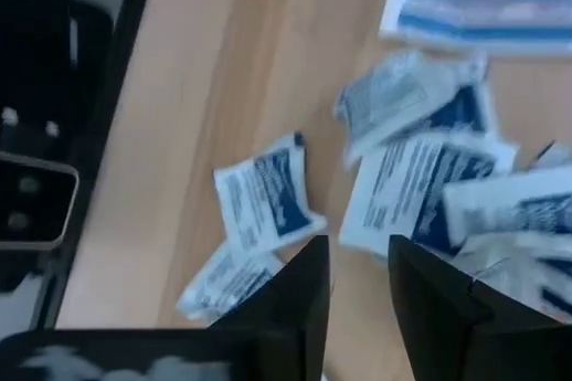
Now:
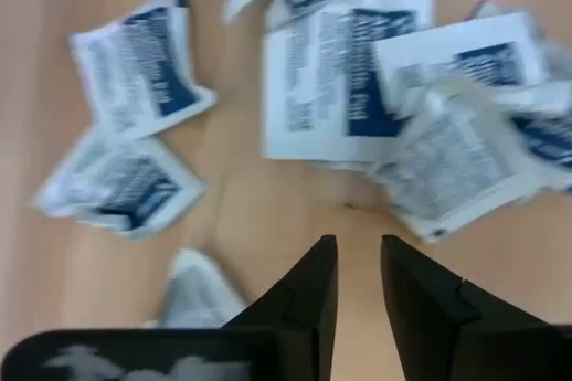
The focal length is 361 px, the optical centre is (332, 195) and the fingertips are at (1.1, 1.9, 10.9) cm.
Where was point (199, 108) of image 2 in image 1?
[310, 230]
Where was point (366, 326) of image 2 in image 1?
out of view
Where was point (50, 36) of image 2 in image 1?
[198, 171]
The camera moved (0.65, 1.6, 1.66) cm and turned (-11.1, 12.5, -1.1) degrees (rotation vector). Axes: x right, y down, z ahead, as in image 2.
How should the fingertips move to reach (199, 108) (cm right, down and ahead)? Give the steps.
Match in image 1: (310, 230)
Lens distortion: small
With the camera's turn undone = (310, 230) rotated by (11.1, -12.5, 1.1) degrees = (228, 158)
Parallax in y = 158 - 108 = 50 px
Pixels from centre = 158 - 195 = -37 px
Depth = (focal length * move down - pixels from centre * move ahead) / parallax = (361 * 1.6 - (-37) * 1.66) / 50 = (577.6 - (-61.42)) / 50 = 639.02 / 50 = 12.8 cm
Right of the camera = (x - centre x) * depth / focal length = (199 - 332) * 12.8 / 361 = -4.7 cm
Down from the camera = (y - centre y) * depth / focal length = (108 - 195) * 12.8 / 361 = -3.1 cm
From the fingertips = (right, down, depth) - fingertips = (-4.7, -3.1, 12.8) - (1.1, 1.9, 10.9) = (-5.8, -5.0, 1.9) cm
Would the fingertips close on that exact spot? no
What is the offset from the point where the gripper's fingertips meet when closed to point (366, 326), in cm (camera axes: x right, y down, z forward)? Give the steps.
Match in image 1: out of view, so can't triangulate
Depth by eye ≈ 12.5 cm
Right of the camera = (x - centre x) * depth / focal length = (366 - 332) * 12.5 / 361 = 1.2 cm
Down from the camera = (y - centre y) * depth / focal length = (326 - 195) * 12.5 / 361 = 4.5 cm
From the fingertips = (right, down, depth) - fingertips = (1.2, 4.5, 12.5) - (1.1, 1.9, 10.9) = (0.1, 2.6, 1.6) cm
Would the fingertips close on that exact spot? no
